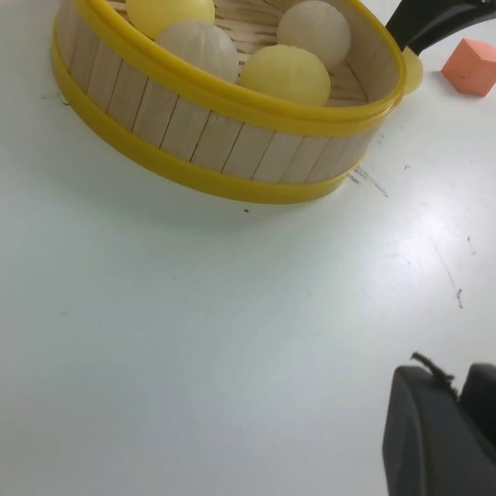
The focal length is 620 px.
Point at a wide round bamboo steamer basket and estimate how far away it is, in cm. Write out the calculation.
Location: (250, 147)
Endpoints: (68, 101), (399, 101)
Size in pixels = 399 - 68 = 331 px
True size ≈ 19.8 cm
Depth = focal length * true size / size in pixels = 620 * 19.8 / 331 = 37.1 cm
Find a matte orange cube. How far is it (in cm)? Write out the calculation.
Location: (477, 64)
Endpoints: (457, 90), (490, 45)
Size in pixels = sqrt((490 - 457)^2 + (90 - 45)^2) = 56 px
True size ≈ 4.9 cm
Depth = focal length * true size / size in pixels = 620 * 4.9 / 56 = 54.2 cm
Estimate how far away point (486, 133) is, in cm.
54.1
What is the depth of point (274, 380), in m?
0.29
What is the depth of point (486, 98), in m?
0.59
